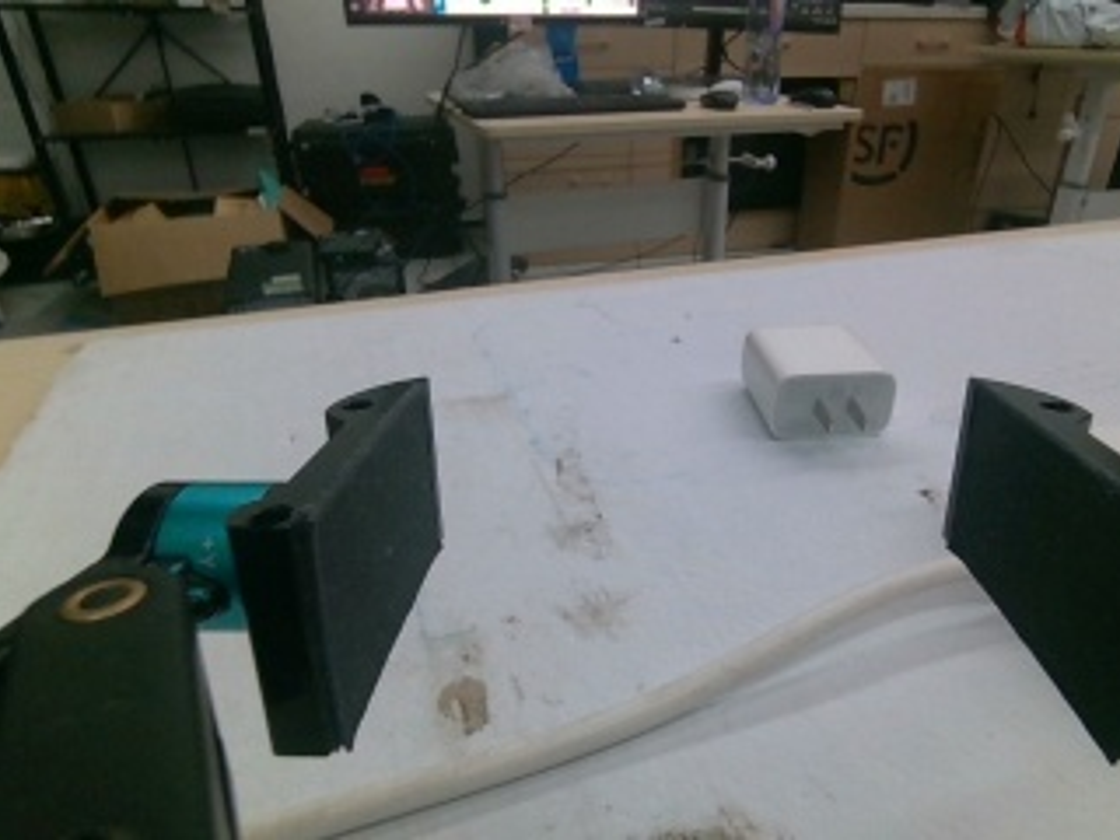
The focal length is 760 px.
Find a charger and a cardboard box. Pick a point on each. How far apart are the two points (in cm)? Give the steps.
Charger: pixel (820, 386), depth ≈ 28.0 cm
Cardboard box: pixel (890, 169), depth ≈ 255.9 cm
Difference across the image ≈ 116.8 cm
Depth difference = 255.9 − 28.0 = 227.9 cm
Straight-line distance = √(difference across the image² + depth difference²) = √(116.8² + 227.9²) = 256.1 cm
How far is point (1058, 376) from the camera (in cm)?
34.3
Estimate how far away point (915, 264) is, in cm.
49.0
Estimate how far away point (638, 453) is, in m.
0.283
